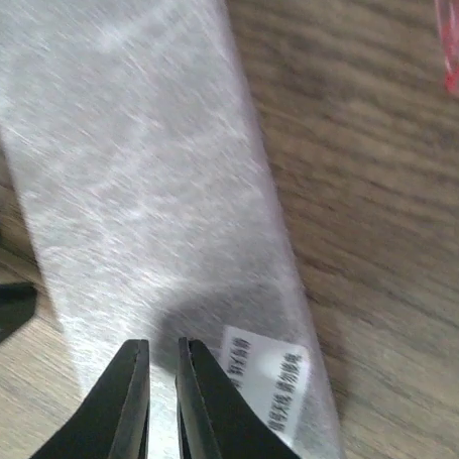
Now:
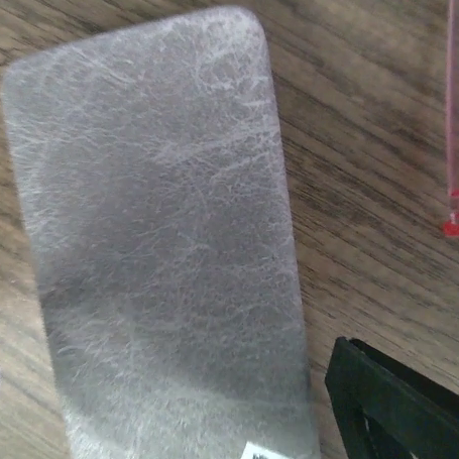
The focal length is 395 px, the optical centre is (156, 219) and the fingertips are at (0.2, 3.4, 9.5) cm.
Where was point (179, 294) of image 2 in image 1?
[139, 179]
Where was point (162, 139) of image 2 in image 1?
[102, 26]
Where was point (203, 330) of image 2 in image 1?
[167, 213]
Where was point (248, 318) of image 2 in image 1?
[207, 192]
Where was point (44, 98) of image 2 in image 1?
out of view
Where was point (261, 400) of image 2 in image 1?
[233, 280]
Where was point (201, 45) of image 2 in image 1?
out of view
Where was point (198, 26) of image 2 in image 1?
out of view
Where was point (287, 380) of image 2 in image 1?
[255, 254]
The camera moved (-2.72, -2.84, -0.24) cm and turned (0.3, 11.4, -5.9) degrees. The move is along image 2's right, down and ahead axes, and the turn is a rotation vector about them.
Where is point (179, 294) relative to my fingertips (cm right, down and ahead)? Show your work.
Same point in image 1: (139, 179)
Lens distortion: small
With the camera's turn undone = (139, 179) rotated by (-0.3, -11.4, 5.9) degrees = (63, 174)
Shift in y = 174 - 294 = -120 px
Pixels from centre = 174 - 219 = -45 px
Depth = (focal length · move down - pixels from centre · move ahead) / shift = (395 · (-2.84) - (-45) · (-0.24)) / (-120) = (-1121.8 - 10.8) / (-120) = -1132.6 / (-120) = 9.4 cm
Right of the camera = (x - centre x) · depth / focal length = (179 - 156) · 9.4 / 395 = 0.5 cm
Down from the camera = (y - centre y) · depth / focal length = (294 - 219) · 9.4 / 395 = 1.8 cm
Offset = (right, down, depth) - fingertips = (0.5, 1.8, 9.4) - (0.2, 3.4, 9.5) = (0.3, -1.6, -0.1) cm
Would closing now pinch that exact spot? maybe
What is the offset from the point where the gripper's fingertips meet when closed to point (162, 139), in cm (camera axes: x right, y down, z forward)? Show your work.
Same point in image 1: (102, 26)
Lens distortion: small
With the camera's turn undone = (102, 26) rotated by (-0.3, -11.4, 5.9) degrees = (40, 11)
Shift in y = 11 - 139 = -128 px
Pixels from centre = 11 - 219 = -208 px
Depth = (focal length · move down - pixels from centre · move ahead) / shift = (395 · (-2.84) - (-208) · (-0.24)) / (-128) = (-1121.8 - 49.92) / (-128) = -1171.72 / (-128) = 9.2 cm
Right of the camera = (x - centre x) · depth / focal length = (162 - 156) · 9.2 / 395 = 0.1 cm
Down from the camera = (y - centre y) · depth / focal length = (139 - 219) · 9.2 / 395 = -1.9 cm
Offset = (right, down, depth) - fingertips = (0.1, -1.9, 9.2) - (0.2, 3.4, 9.5) = (-0.1, -5.3, -0.3) cm
Would closing now pinch that exact spot? no
